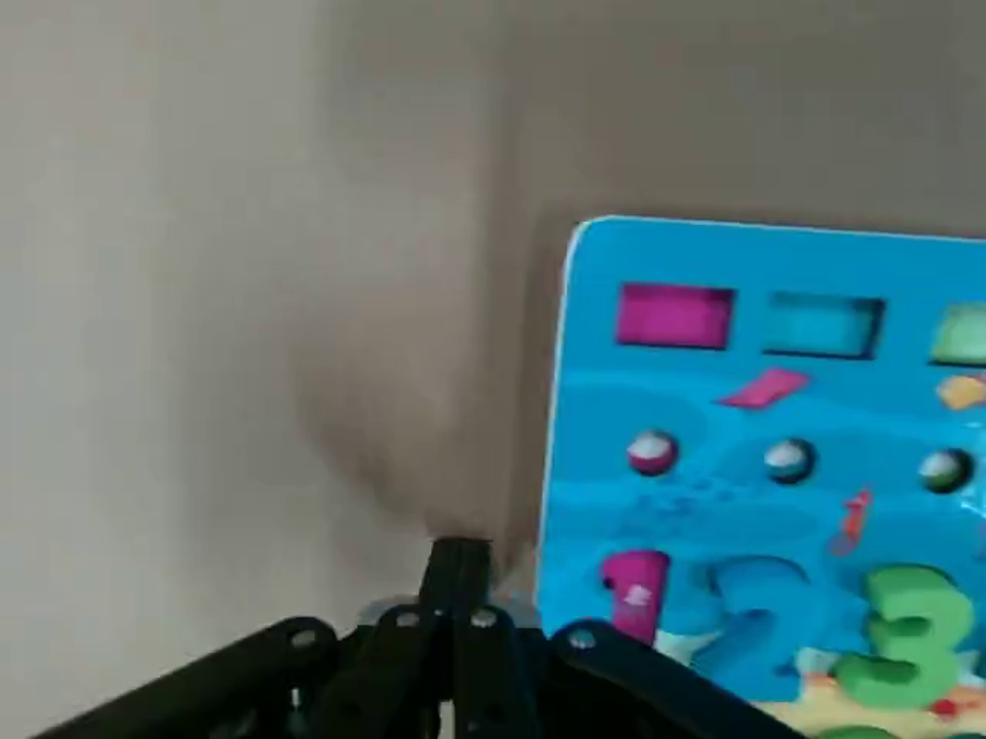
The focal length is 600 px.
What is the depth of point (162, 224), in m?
0.132
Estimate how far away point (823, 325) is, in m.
0.133
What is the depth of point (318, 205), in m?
0.130
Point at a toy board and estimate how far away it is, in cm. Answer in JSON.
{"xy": [764, 485], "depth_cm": 14.3}
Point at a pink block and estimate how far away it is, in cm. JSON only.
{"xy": [658, 314], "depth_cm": 13.3}
